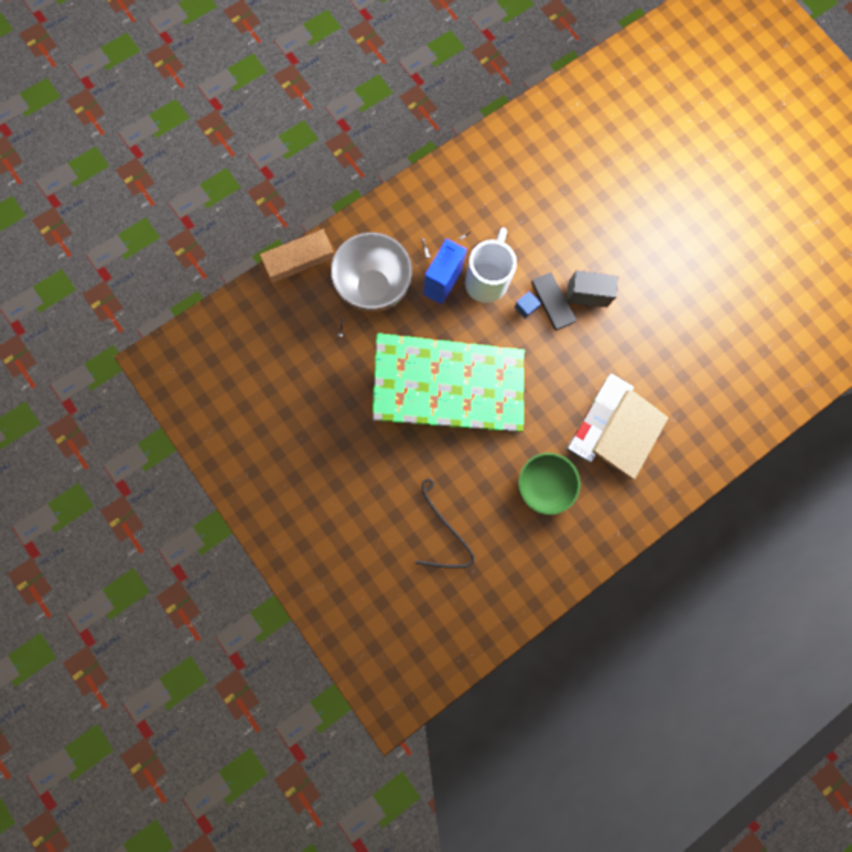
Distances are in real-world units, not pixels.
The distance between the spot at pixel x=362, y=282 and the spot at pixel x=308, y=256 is 9 centimetres.
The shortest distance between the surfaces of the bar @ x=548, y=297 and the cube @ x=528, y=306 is 1 centimetre.
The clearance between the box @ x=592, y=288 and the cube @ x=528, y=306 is 5 centimetres.
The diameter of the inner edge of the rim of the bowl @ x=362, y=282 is 11 centimetres.
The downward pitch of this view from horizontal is 80°.
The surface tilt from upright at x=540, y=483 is 90°.
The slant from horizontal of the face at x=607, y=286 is 1°.
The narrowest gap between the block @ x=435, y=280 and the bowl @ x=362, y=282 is 2 centimetres.
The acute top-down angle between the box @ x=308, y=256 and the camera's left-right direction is 24°.
